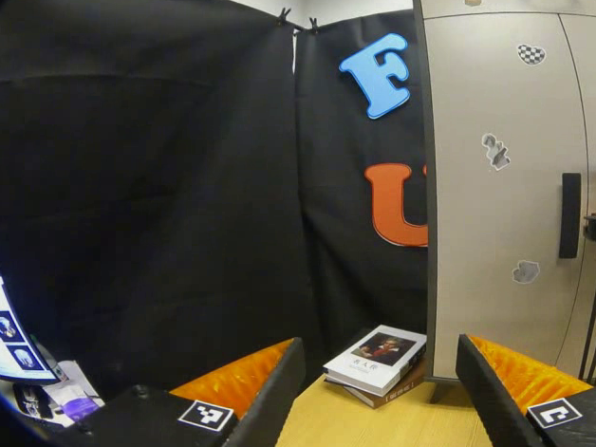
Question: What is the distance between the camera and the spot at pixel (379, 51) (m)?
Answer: 0.882 metres or so.

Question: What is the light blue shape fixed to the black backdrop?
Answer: It is a large letter F.

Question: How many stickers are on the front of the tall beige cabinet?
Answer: Three stickers.

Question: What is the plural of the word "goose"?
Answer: Geese.

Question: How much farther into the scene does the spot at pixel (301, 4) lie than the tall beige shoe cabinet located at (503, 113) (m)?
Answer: Roughly 0.749 metres.

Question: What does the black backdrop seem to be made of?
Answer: It seems to be made of fabric.

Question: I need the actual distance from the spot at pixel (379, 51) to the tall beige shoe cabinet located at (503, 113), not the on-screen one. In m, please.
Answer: I get 0.729 metres.

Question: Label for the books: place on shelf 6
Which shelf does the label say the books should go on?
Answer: The label says the books should go on shelf 6.

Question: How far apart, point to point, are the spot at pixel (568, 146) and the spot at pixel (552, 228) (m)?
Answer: Best guess: 0.148 metres.

